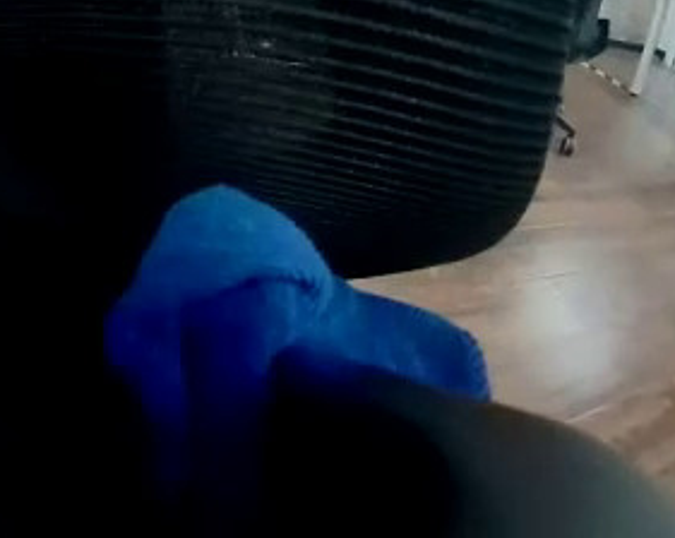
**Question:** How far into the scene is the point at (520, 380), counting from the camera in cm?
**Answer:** The point at (520, 380) lies at roughly 79.8 centimetres from the camera.

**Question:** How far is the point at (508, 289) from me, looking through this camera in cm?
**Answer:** Measured from the camera, the point at (508, 289) is 94.6 centimetres away.

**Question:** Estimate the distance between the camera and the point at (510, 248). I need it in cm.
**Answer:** The photo places the point at (510, 248) at a depth of 103.6 centimetres.

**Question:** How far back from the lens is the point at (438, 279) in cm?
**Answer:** The camera is separated from the point at (438, 279) by 94.3 centimetres.

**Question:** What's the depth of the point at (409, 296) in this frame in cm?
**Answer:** The estimated depth of the point at (409, 296) from the camera is 90.1 centimetres.

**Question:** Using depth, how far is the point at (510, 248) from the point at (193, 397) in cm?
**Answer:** The vector from the point at (510, 248) to the point at (193, 397) has a length of 108.6 centimetres.

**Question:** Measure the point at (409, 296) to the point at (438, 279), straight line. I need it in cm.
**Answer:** The point at (409, 296) and the point at (438, 279) are 9.6 centimetres apart.

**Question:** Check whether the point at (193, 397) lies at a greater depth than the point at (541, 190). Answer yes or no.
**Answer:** no

